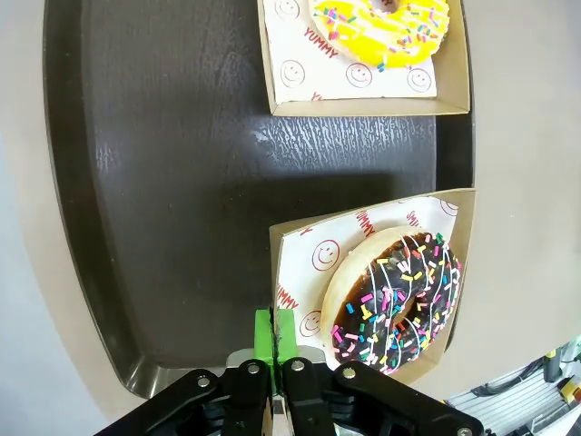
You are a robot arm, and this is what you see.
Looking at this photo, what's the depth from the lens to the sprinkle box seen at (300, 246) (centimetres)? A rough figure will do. 14
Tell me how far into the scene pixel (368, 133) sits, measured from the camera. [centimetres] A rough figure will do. 22
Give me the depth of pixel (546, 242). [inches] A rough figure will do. 11
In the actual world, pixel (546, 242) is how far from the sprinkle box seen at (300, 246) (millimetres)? 304
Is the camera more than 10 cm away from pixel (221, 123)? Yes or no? yes
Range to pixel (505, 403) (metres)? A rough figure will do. 0.58
